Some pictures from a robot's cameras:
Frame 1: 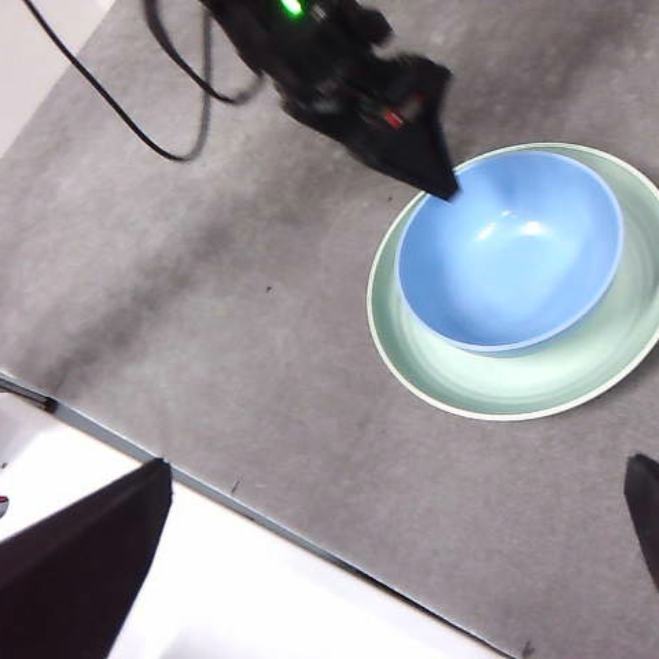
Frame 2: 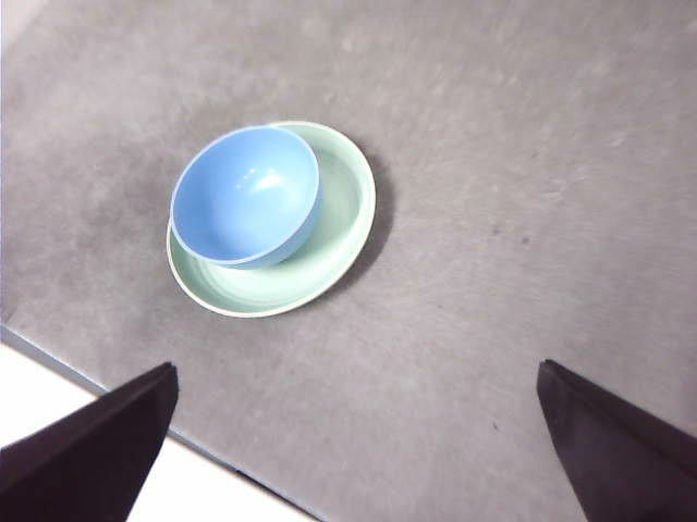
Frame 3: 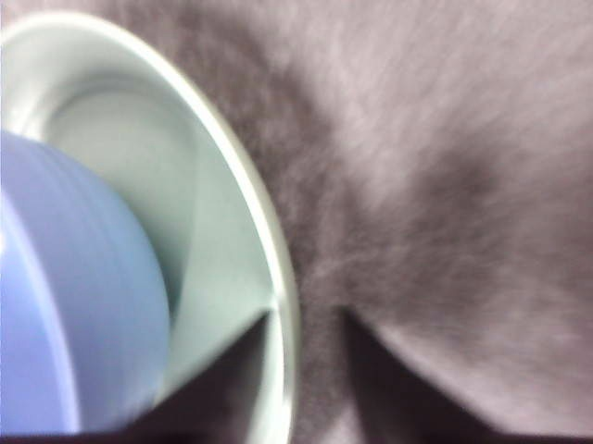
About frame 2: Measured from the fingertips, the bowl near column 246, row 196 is 15 inches away.
